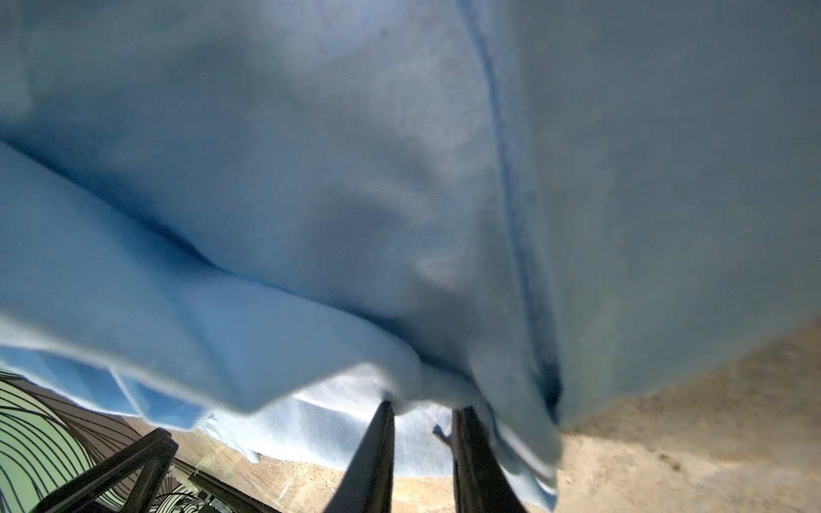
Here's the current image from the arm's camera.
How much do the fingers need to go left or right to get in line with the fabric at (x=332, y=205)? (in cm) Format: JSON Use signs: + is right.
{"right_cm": -2}
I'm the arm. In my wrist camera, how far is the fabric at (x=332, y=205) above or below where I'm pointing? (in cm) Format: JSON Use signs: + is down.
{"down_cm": -7}
